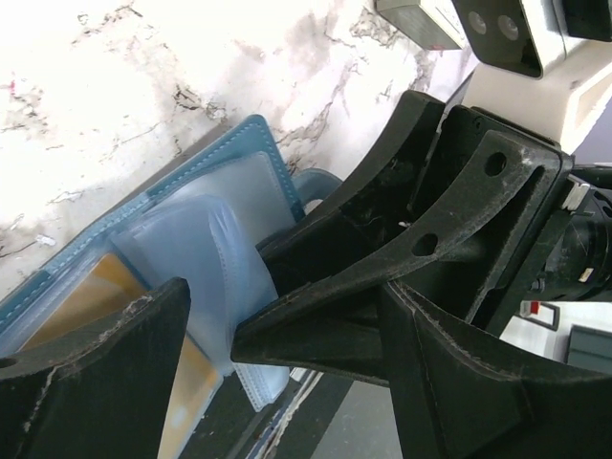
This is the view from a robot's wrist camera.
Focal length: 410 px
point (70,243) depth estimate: 5.5 inches
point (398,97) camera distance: 13.6 inches
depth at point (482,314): 6.2 inches
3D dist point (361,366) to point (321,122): 6.0 inches
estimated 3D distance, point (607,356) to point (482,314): 113.9 inches
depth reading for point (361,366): 6.3 inches
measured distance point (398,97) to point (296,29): 5.7 inches
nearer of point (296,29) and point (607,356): point (296,29)
